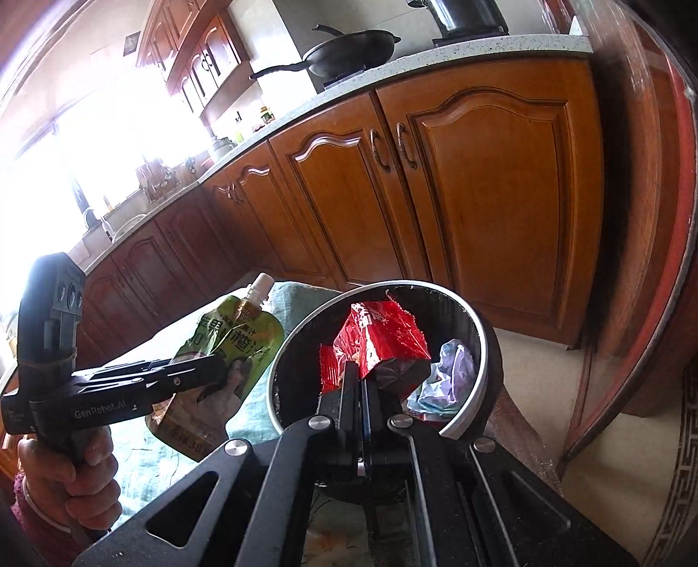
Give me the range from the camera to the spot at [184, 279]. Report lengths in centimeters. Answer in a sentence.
Seen from the camera, the spot at [184, 279] lies at a depth of 136.3 cm.
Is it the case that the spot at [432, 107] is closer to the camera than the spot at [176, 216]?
yes
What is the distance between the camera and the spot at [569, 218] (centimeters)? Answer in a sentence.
From the viewpoint of this photo, the spot at [569, 218] is 36.8 cm away.
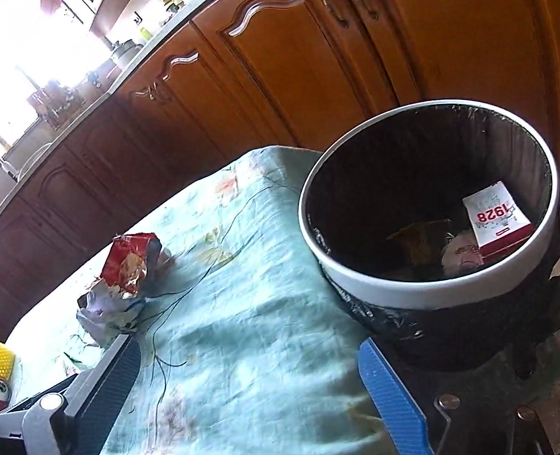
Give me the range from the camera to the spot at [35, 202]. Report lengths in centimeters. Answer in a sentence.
Seen from the camera, the spot at [35, 202] lies at a depth of 113.2 cm.
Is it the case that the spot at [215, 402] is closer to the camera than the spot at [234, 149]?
yes
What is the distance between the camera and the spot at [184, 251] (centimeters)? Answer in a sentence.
From the viewpoint of this photo, the spot at [184, 251] is 31.7 cm away.
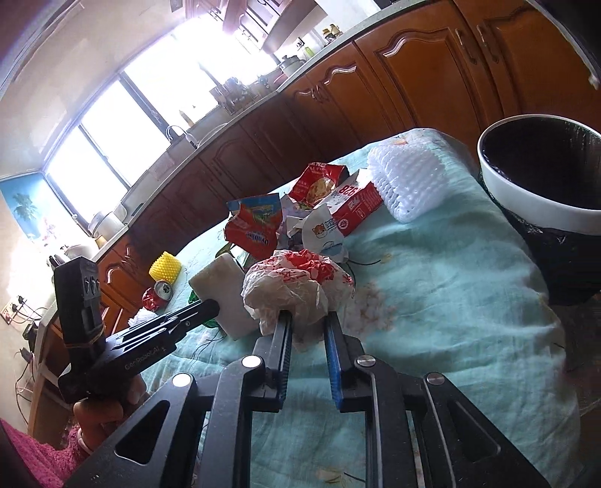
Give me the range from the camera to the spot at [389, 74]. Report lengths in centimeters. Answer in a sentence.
Seen from the camera, the spot at [389, 74] lies at a depth of 57.5 cm.
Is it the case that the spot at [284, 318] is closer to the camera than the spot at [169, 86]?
yes
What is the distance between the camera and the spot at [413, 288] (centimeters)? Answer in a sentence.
From the viewpoint of this photo, the spot at [413, 288] is 14.7 cm away.
